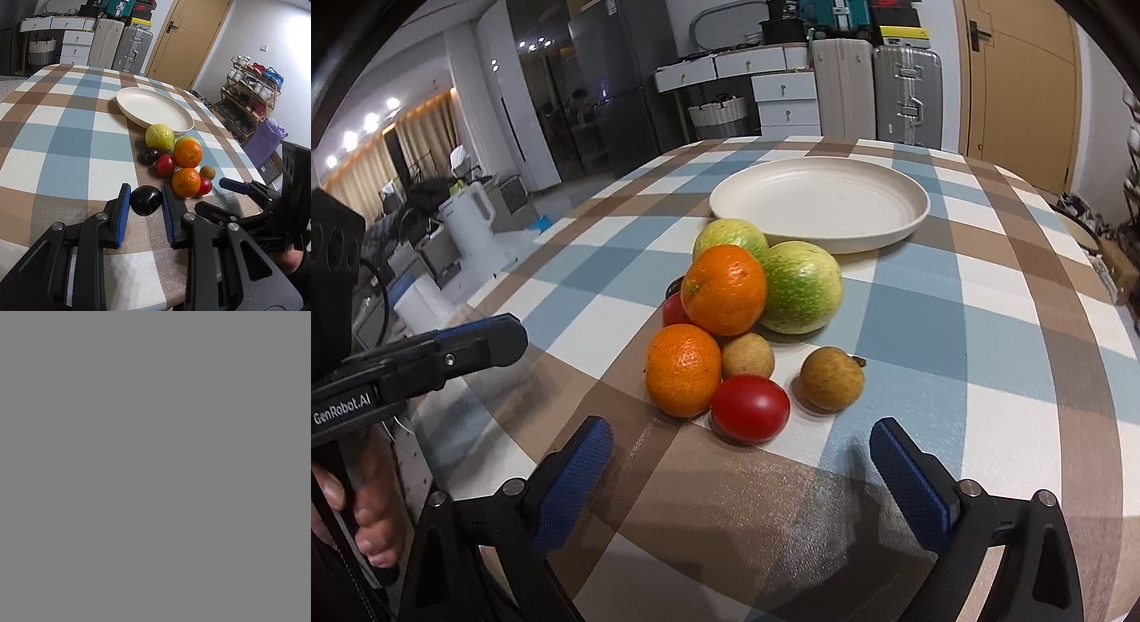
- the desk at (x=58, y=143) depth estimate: 7.3 inches
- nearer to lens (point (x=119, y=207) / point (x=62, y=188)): point (x=119, y=207)
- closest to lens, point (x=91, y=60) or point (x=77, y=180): point (x=77, y=180)
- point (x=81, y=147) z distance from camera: 7.9 inches
